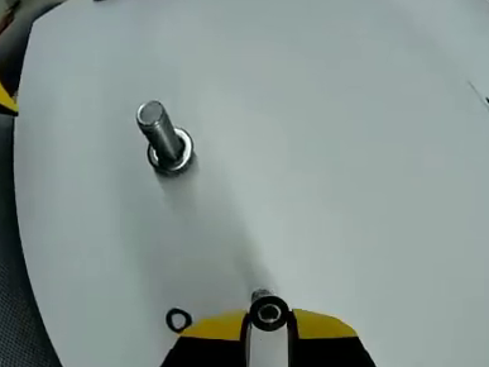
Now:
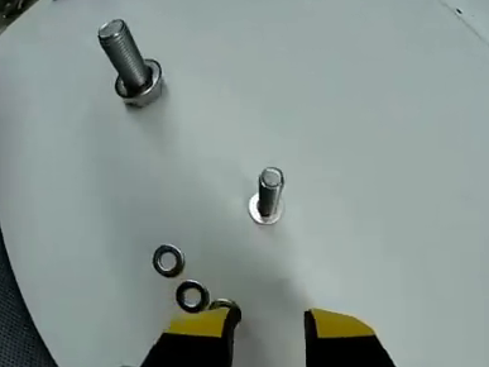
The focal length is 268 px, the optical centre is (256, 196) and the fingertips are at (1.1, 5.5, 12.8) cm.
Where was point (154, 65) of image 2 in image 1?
[186, 137]
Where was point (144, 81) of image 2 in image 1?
[176, 156]
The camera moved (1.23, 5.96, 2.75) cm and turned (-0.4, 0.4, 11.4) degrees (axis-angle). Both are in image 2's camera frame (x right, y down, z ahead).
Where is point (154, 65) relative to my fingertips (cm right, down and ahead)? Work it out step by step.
In image 1: (186, 137)
Lens distortion: too large to triangulate
Depth by eye ≈ 16.6 cm
Right of the camera ≈ -7.3 cm
Down from the camera ≈ -9.5 cm
Offset = (right, down, depth) - fingertips = (-7.3, -9.5, 16.6) - (1.1, 5.5, 12.8) = (-8.4, -15.0, 3.8) cm
Between the fingers? no
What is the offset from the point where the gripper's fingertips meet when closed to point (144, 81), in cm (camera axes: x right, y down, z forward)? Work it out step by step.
In image 1: (176, 156)
Lens distortion: too large to triangulate
Depth by eye ≈ 16.1 cm
Right of the camera ≈ -7.7 cm
Down from the camera ≈ -7.9 cm
Offset = (right, down, depth) - fingertips = (-7.7, -7.9, 16.1) - (1.1, 5.5, 12.8) = (-8.8, -13.4, 3.3) cm
Between the fingers? no
